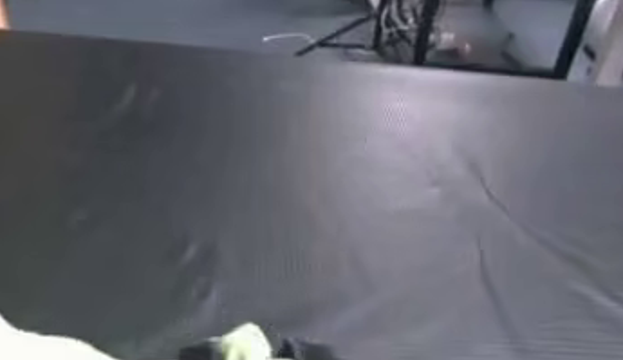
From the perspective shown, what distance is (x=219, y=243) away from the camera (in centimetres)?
28.1

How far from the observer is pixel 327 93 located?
0.415 metres

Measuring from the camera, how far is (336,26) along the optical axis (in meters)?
2.808

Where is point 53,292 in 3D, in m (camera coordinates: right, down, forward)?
(-0.112, 0.049, 0.243)

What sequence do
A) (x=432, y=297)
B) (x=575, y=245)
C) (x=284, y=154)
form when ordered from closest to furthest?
(x=432, y=297), (x=575, y=245), (x=284, y=154)

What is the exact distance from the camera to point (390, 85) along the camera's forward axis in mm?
432

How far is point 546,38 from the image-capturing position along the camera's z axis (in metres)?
2.860

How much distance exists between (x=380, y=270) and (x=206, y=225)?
0.282 ft

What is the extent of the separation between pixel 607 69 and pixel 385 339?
1483mm

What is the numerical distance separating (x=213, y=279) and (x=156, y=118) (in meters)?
0.148

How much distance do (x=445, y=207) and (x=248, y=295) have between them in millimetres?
122

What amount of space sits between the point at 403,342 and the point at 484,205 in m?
0.111

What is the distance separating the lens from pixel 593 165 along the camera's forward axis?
0.368 meters

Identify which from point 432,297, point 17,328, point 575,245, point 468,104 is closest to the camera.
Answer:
point 17,328

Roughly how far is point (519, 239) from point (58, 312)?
219 mm

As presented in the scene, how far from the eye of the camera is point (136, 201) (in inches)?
11.78

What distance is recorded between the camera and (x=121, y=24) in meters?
2.681

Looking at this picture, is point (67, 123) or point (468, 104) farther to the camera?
point (468, 104)

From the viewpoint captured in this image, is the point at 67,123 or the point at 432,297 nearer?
the point at 432,297

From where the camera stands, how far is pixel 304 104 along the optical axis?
0.400 m

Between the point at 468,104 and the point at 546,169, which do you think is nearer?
the point at 546,169

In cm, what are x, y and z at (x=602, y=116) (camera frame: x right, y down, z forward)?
(18.6, -4.0, 41.8)

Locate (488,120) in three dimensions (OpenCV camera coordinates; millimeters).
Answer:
(111, -37, 404)
